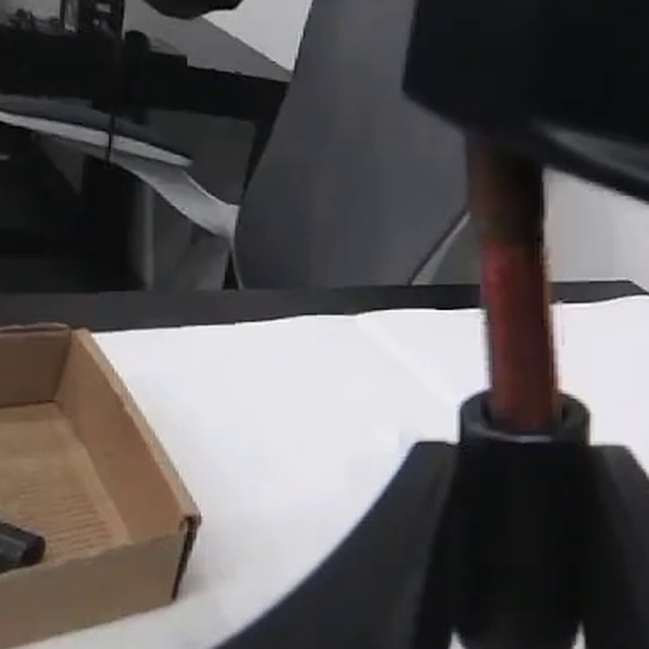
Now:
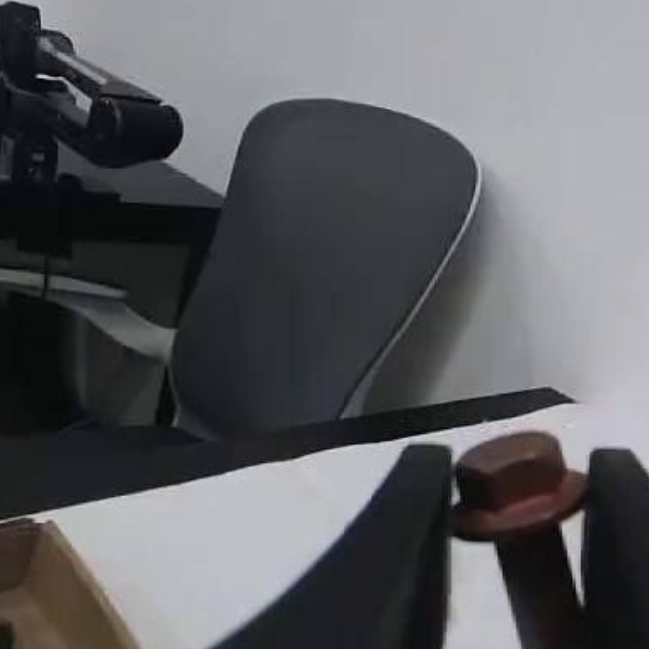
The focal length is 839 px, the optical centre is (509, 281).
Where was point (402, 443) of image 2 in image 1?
[472, 313]
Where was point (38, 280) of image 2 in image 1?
[101, 138]
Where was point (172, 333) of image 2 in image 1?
[236, 209]
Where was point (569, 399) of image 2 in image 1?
[647, 292]
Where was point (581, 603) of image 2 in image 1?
on the gripper
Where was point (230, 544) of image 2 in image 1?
[284, 386]
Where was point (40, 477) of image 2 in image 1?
[82, 301]
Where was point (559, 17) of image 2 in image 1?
out of view
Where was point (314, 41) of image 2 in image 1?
out of view
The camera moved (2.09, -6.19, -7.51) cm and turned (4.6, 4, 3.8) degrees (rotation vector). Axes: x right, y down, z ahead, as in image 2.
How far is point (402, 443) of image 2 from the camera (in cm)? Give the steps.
In image 1: (472, 313)
Lens distortion: small
Corrected for the turn = (472, 313) rotated by (-4.6, -4, -3.8) degrees = (417, 386)
Disparity in y = 386 − 443 = -57 px
Pixels from centre = 386 − 281 = 105 px
Depth = (focal length × move down − pixels from centre × move ahead) / disparity = (839 × (-6.19) − 105 × (-7.51)) / (-57) = (-5193.41 − (-788.55)) / (-57) = -4404.86 / (-57) = 77.3 cm
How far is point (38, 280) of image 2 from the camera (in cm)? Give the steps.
In image 1: (101, 138)
Lens distortion: small
Corrected for the turn = (101, 138) rotated by (-4.6, -4, -3.8) degrees = (23, 232)
Disparity in y = 232 − 280 = -48 px
Pixels from centre = 232 − 281 = -49 px
Depth = (focal length × move down − pixels from centre × move ahead) / disparity = (839 × (-6.19) − (-49) × (-7.51)) / (-48) = (-5193.41 − 367.99) / (-48) = -5561.4 / (-48) = 115.9 cm
